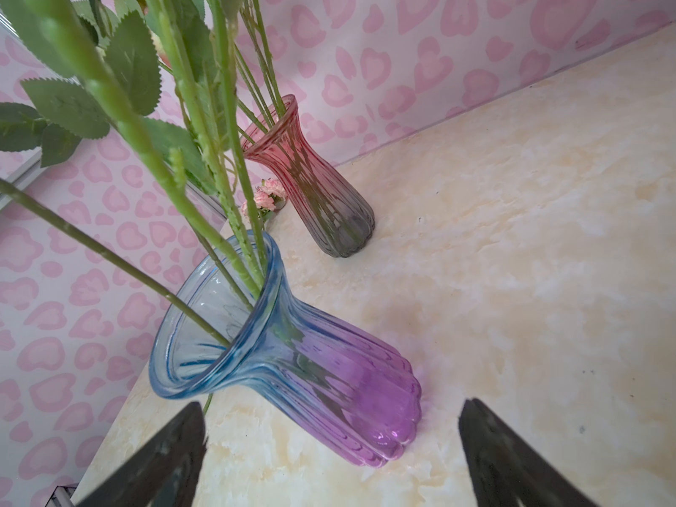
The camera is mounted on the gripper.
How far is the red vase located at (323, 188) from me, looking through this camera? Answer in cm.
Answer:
39.3 cm
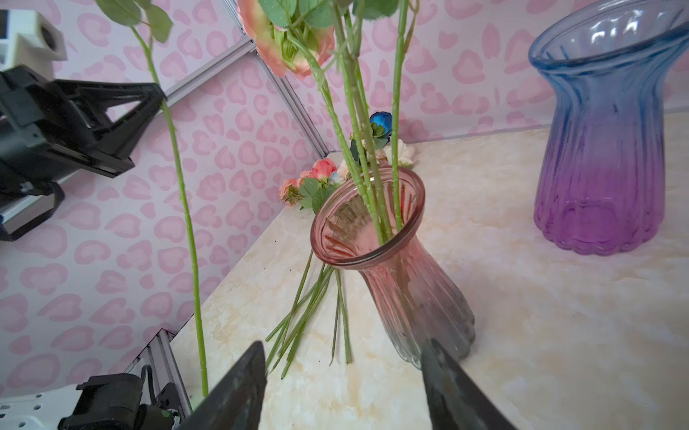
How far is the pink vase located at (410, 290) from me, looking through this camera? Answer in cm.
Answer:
20.9 cm
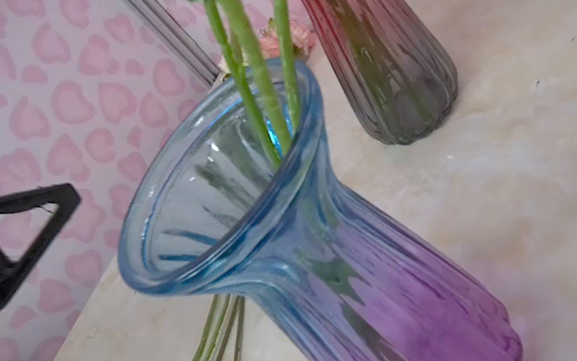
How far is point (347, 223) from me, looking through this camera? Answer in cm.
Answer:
18.6 cm
